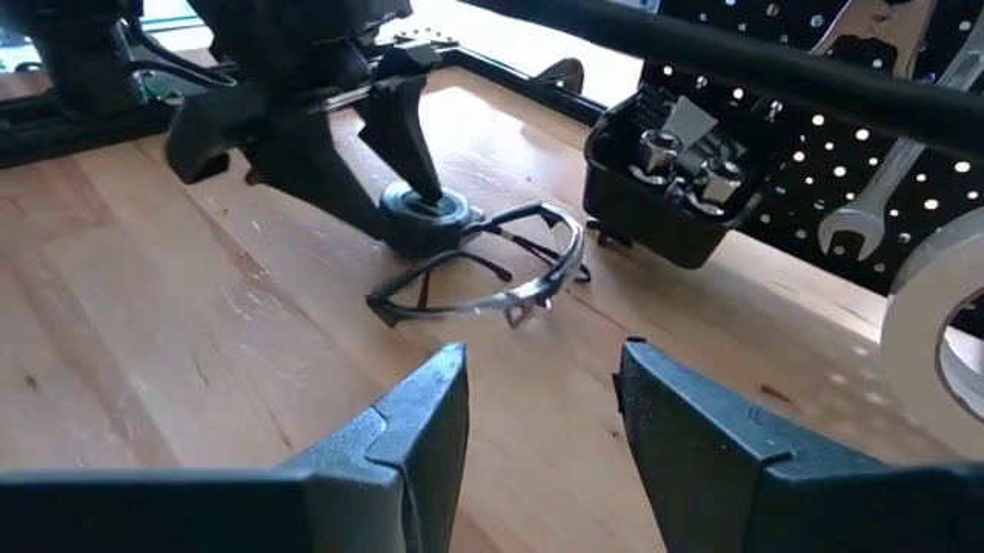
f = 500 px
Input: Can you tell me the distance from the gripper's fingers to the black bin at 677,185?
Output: ~7.8 inches
